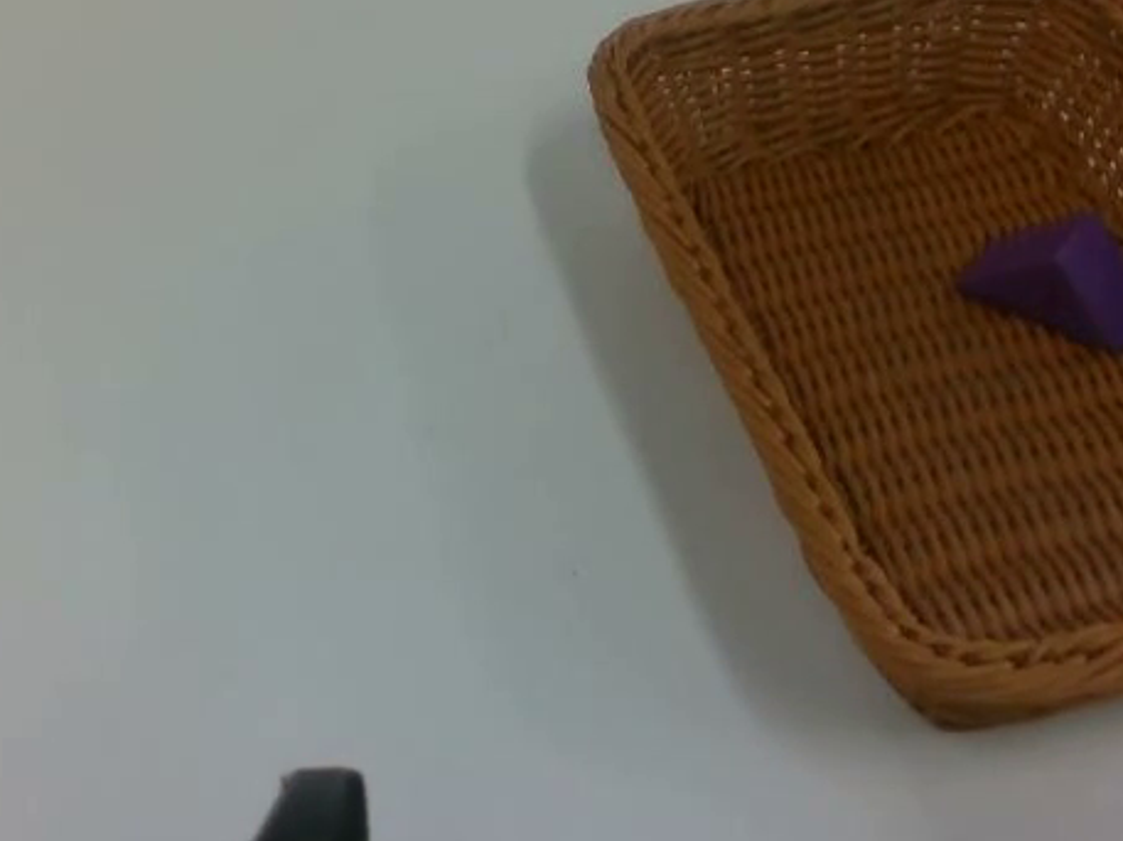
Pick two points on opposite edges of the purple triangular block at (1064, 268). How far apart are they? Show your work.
True size ~ 3.9 cm
Edge pixels: (1042, 324), (1088, 212)
Apparent size = sqrt((1088 - 1042)**2 + (324 - 212)**2) = 121 px
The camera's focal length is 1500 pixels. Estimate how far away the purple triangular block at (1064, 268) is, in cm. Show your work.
Depth = focal length * true size / apparent size = 1500 * 3.9 / 121 = 48.3 cm
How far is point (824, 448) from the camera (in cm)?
49.3
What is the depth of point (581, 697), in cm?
44.1
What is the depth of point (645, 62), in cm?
54.9
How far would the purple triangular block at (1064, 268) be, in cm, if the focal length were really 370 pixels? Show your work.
Depth = focal length * true size / apparent size = 370 * 3.9 / 121 = 11.9 cm
